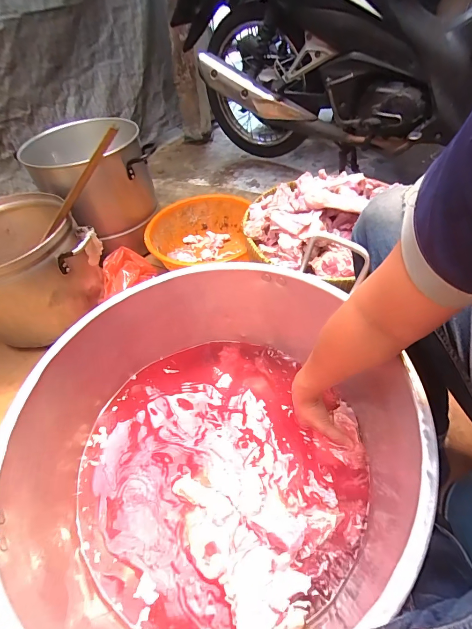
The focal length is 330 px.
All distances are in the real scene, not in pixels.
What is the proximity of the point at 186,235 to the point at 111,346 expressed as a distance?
26.08 inches

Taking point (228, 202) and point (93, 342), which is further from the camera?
point (228, 202)

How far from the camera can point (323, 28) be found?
1.053m

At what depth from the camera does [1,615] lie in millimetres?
288

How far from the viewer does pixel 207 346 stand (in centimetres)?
70.1

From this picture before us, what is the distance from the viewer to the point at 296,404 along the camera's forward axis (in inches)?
21.64

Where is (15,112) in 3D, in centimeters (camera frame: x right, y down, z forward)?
(-80.5, -74.0, 119.2)

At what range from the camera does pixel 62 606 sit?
14.02 inches

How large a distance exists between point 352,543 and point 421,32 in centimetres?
135.3

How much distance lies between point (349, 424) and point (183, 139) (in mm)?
1936

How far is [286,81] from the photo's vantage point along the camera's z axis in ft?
3.902

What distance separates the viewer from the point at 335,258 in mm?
666

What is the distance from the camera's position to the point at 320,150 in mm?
1589

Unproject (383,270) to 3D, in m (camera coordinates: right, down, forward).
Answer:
(0.155, -0.046, 0.341)

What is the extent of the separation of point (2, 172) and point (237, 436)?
130.8 centimetres

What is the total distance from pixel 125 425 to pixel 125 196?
69.9 cm

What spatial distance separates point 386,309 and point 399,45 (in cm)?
111.8

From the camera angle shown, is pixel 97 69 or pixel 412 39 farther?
pixel 97 69

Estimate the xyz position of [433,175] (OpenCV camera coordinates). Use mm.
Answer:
(160, -112, 264)

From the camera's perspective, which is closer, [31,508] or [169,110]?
[31,508]

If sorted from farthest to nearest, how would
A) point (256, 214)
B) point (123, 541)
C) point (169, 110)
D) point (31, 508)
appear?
point (169, 110), point (256, 214), point (123, 541), point (31, 508)

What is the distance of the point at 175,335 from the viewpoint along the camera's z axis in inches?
26.16

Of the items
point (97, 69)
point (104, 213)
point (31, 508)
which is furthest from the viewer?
point (97, 69)
